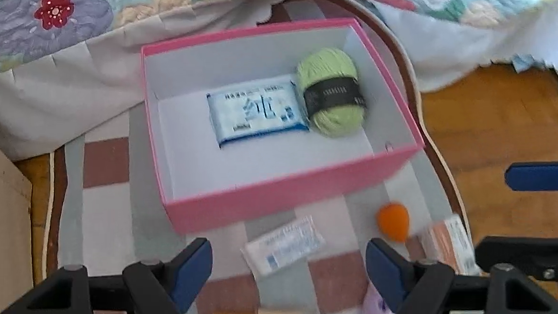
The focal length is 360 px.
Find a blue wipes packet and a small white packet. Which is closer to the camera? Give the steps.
Blue wipes packet: pixel (258, 116), depth ≈ 45.9 cm
Small white packet: pixel (284, 252), depth ≈ 38.1 cm
Depths: 38.1 < 45.9
Closer to the camera: small white packet
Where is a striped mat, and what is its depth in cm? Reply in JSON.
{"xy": [106, 211], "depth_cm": 38.9}
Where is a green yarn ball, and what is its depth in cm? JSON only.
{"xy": [332, 92], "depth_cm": 43.2}
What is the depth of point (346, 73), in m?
0.44
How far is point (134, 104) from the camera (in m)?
0.46
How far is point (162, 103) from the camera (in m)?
0.47
